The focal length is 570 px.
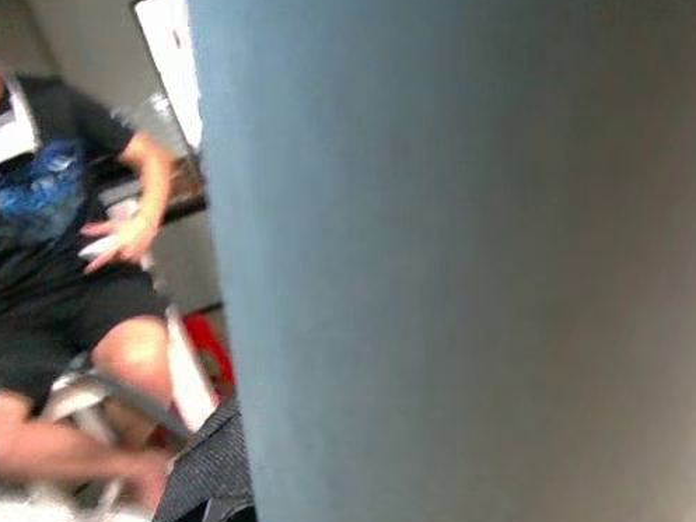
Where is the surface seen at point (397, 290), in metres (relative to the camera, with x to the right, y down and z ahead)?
(0.004, 0.002, 0.046)

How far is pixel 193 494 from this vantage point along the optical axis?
69 mm

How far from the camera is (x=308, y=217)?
0.05m

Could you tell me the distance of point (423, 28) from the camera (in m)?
0.04

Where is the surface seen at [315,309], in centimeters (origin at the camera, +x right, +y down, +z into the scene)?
(-0.3, 0.4, 5.0)

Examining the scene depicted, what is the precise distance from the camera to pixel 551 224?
0.04 m

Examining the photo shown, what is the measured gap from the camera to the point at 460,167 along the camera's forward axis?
4.2 centimetres

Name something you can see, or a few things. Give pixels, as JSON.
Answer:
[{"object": "seated person", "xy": [16, 219]}]

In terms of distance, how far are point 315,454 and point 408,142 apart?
0.03 m

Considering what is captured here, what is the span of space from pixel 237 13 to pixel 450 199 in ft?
0.07

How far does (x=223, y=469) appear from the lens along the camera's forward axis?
0.07 metres

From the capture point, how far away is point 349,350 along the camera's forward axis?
0.05m

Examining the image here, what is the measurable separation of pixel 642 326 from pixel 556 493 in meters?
0.02

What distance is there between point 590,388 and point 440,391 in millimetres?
12

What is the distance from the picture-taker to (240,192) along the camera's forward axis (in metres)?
0.05
